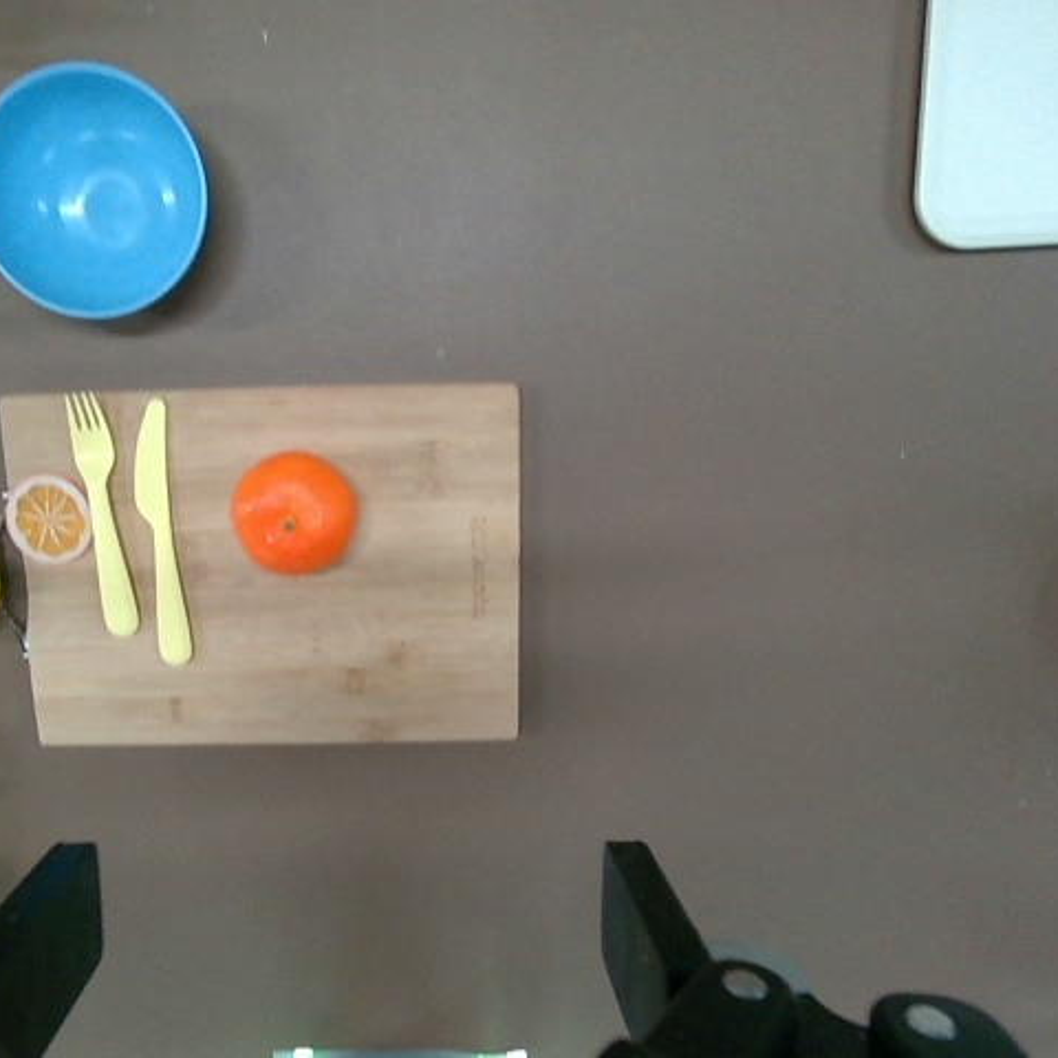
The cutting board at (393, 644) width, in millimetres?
322 millimetres
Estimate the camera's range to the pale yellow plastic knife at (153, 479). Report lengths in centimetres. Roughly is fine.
54 centimetres
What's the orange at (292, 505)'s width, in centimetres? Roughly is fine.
7 centimetres
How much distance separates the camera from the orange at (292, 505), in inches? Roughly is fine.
19 inches
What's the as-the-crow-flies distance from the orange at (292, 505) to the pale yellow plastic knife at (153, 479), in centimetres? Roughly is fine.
11 centimetres
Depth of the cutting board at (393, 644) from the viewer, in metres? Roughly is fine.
0.57 metres
